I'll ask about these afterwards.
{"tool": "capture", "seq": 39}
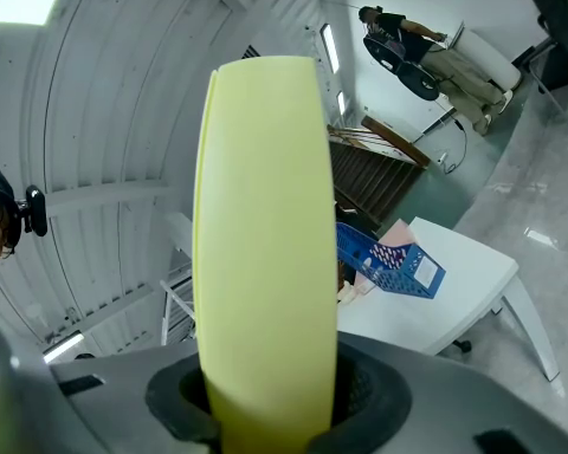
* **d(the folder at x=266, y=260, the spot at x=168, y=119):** 2.07 m
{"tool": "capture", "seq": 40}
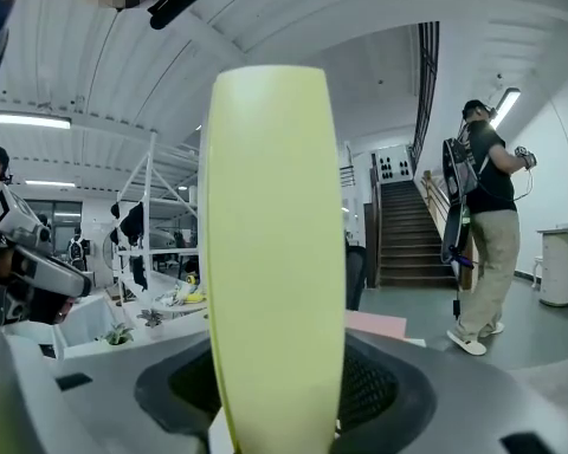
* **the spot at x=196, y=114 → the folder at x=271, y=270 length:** 2.71 m
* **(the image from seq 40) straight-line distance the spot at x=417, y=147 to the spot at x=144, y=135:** 6.40 m
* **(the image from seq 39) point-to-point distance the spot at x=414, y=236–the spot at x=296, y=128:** 0.77 m
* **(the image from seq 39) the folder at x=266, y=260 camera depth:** 0.06 m
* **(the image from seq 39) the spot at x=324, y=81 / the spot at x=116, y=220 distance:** 4.38 m
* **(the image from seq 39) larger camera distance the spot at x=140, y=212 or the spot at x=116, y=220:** The spot at x=140, y=212
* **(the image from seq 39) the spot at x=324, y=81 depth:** 3.21 m
